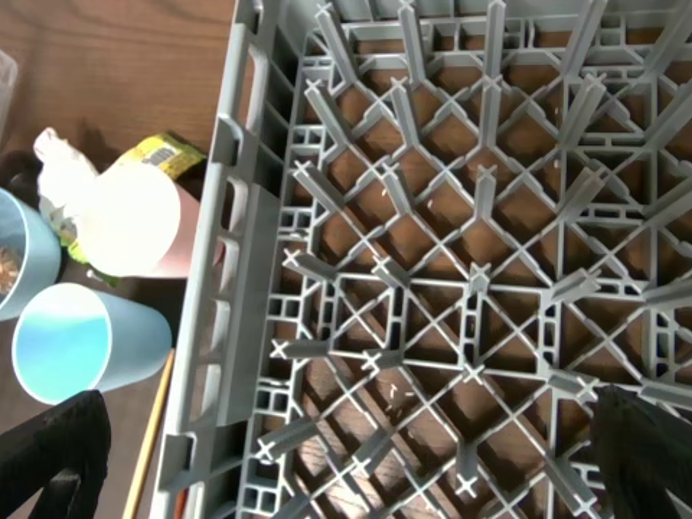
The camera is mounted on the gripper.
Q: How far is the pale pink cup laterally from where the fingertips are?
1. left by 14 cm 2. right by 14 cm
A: 1.
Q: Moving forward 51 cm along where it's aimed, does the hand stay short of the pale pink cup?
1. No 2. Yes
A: 1.
